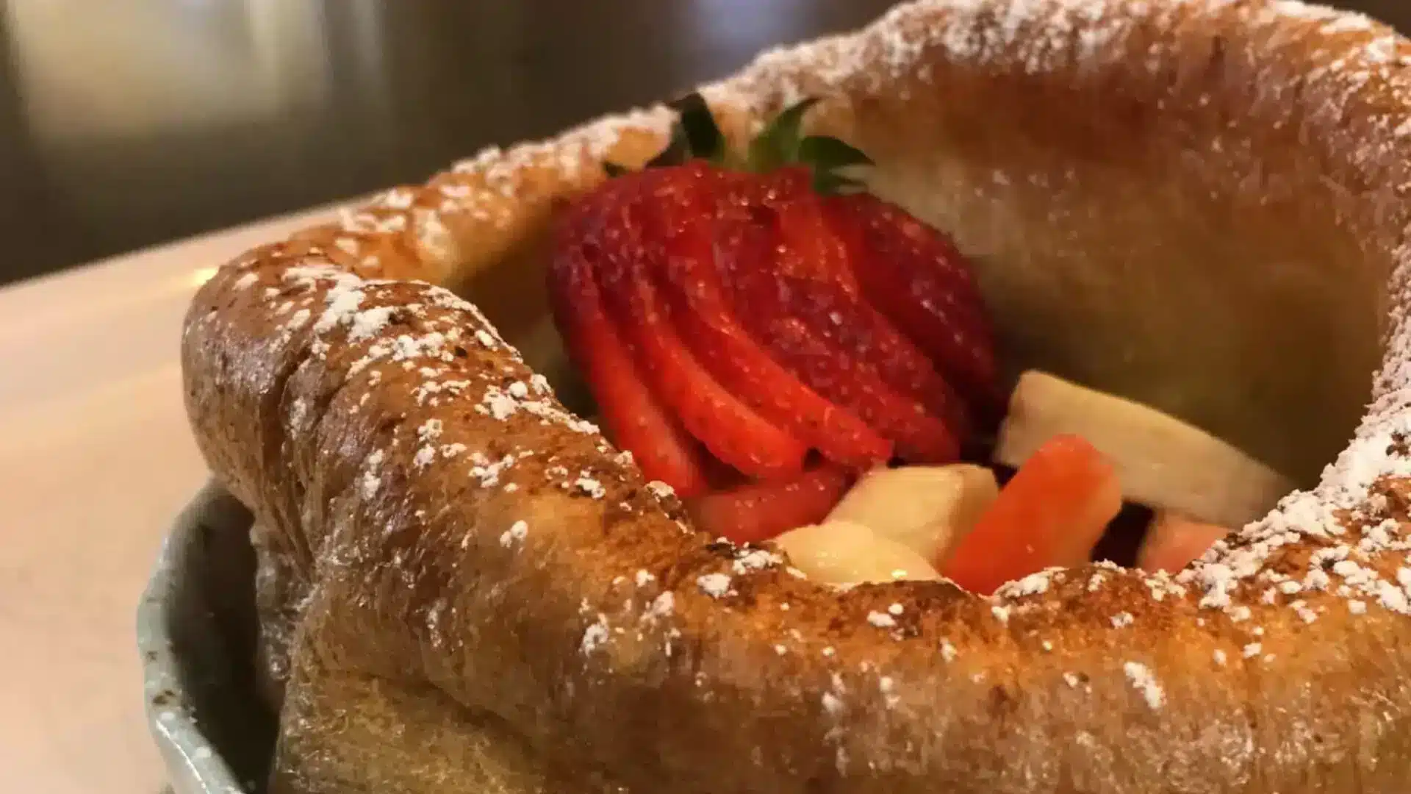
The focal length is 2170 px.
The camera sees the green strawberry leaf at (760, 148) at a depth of 213 mm.
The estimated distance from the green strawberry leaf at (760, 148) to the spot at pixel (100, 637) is 84 mm.
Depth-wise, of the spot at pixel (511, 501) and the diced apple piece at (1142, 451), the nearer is the spot at pixel (511, 501).
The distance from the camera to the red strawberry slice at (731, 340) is 192 mm.
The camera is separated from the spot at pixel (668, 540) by 155 mm.
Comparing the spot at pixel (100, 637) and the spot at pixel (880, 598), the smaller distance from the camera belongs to the spot at pixel (880, 598).
